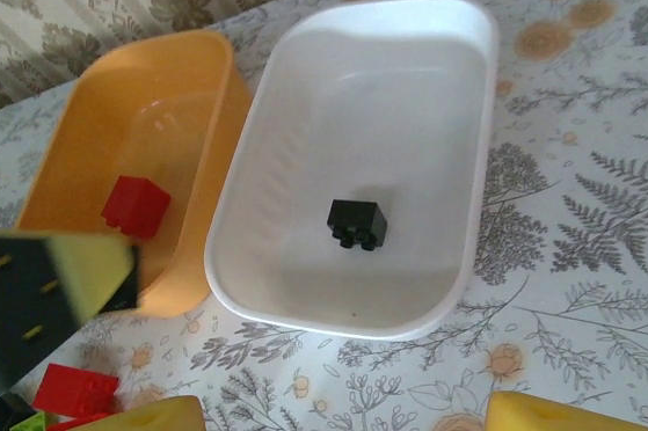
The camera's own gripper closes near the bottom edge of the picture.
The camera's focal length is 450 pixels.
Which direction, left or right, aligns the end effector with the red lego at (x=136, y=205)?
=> left
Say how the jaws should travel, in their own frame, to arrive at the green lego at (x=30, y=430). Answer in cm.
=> 22.8 left; 19.2 down; 17.4 forward
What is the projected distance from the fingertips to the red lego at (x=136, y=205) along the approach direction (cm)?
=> 27.5
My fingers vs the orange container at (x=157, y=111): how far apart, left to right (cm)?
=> 17.8 left
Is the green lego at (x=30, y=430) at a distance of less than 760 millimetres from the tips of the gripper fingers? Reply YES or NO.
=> YES.
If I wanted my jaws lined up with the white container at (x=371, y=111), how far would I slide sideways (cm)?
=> 2.7 right
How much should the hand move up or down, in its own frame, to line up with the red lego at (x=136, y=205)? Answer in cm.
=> 5.3 down
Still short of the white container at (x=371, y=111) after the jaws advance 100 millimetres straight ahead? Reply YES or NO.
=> YES.
